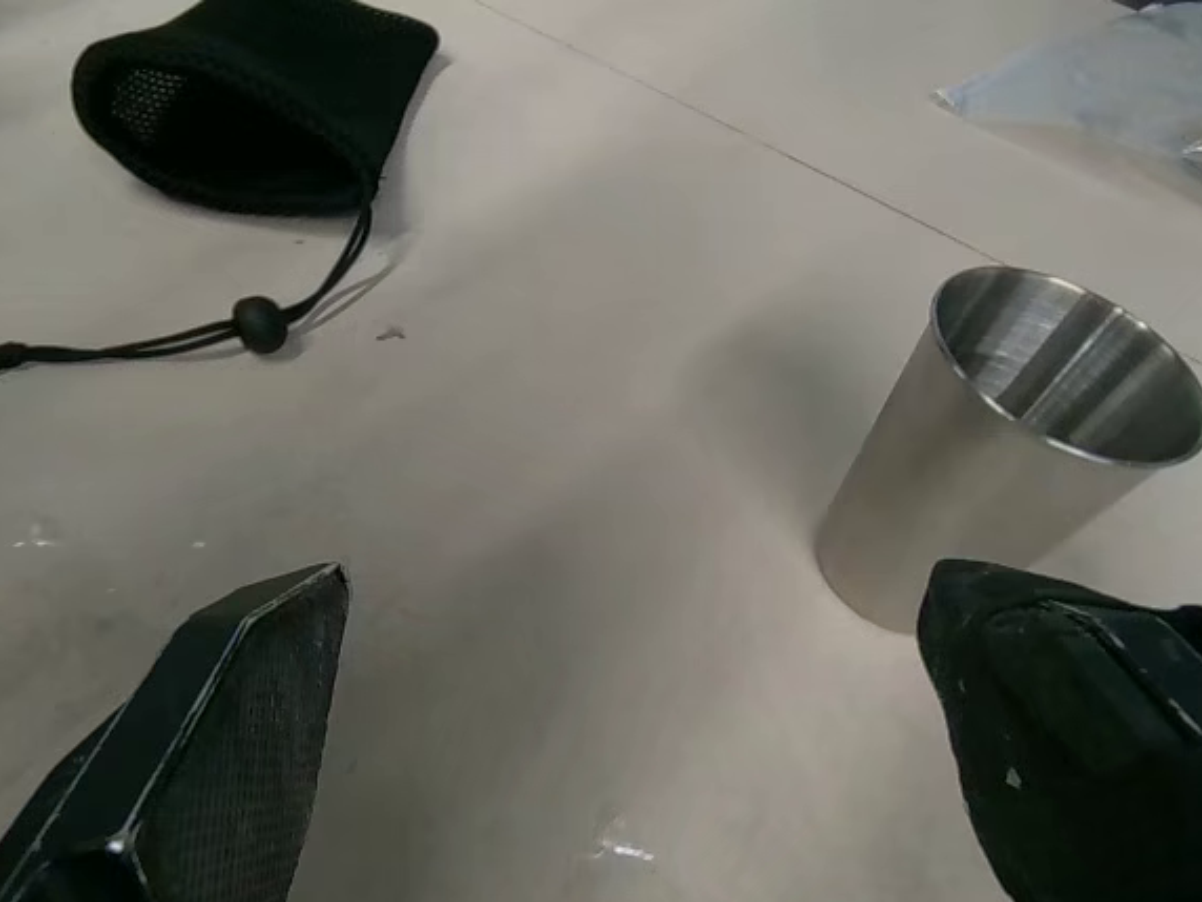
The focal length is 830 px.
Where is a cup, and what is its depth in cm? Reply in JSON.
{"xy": [1011, 451], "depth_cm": 16.7}
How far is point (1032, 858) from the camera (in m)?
0.075
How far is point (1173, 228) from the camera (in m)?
0.384
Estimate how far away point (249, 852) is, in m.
0.070
